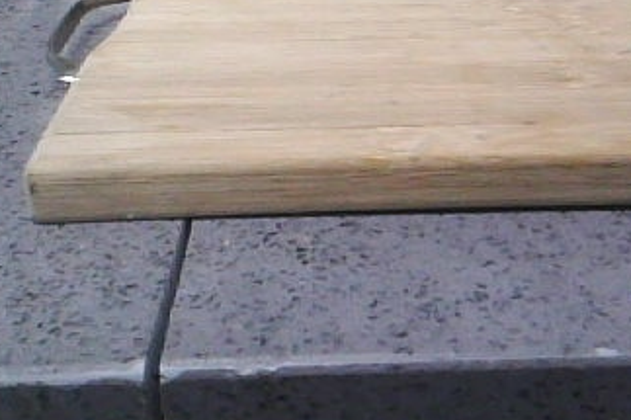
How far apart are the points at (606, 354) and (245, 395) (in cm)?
7.9
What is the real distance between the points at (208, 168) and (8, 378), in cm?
7.2
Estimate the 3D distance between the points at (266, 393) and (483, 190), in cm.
8.1
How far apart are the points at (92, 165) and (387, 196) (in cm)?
7.8
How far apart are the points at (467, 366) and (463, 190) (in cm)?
5.9
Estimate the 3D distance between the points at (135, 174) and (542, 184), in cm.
10.7
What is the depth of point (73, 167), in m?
0.250
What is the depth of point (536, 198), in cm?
25.7
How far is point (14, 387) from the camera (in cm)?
20.3
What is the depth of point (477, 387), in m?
0.211
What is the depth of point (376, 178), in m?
0.254
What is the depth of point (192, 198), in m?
0.253
